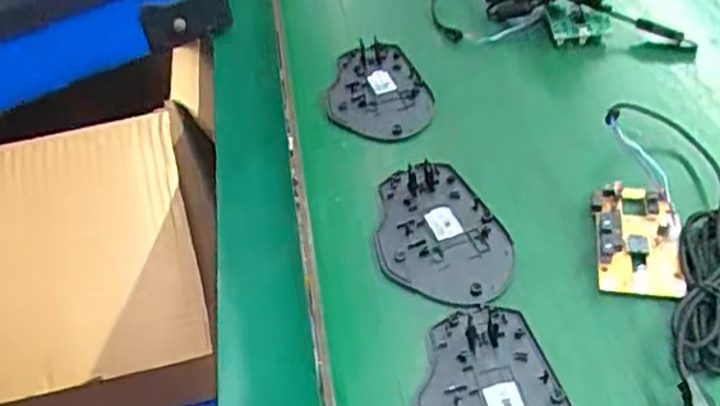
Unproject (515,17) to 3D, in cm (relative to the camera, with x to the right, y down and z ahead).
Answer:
(12.7, -15.3, 59.4)

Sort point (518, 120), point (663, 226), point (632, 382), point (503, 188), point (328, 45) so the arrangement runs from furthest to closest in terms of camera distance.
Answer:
point (328, 45) > point (518, 120) > point (503, 188) > point (663, 226) > point (632, 382)

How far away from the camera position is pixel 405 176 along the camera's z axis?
18.33 inches

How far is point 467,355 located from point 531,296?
5.2 cm

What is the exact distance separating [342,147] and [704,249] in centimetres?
23.5

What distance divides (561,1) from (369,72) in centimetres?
17.1

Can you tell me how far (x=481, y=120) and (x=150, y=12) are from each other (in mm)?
269

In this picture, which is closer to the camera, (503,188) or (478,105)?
(503,188)

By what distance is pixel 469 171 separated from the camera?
0.472 metres

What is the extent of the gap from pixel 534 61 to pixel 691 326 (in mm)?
274

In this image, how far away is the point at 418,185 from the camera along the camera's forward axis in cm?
46.0

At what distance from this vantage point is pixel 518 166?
490 millimetres

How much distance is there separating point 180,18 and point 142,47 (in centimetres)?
4.5

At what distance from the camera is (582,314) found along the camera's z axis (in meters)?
0.384

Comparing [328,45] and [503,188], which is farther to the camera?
[328,45]

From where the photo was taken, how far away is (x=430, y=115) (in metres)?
0.523

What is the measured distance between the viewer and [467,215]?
441 mm

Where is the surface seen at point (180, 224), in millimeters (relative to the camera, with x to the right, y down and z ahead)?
(-131, 15, 527)

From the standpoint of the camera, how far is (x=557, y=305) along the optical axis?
1.274 ft

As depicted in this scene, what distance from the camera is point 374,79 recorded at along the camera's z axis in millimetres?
542

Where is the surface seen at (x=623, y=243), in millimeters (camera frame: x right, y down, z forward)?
(150, 23, 410)

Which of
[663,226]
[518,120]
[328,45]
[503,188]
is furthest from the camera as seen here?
[328,45]

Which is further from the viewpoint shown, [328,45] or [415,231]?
[328,45]
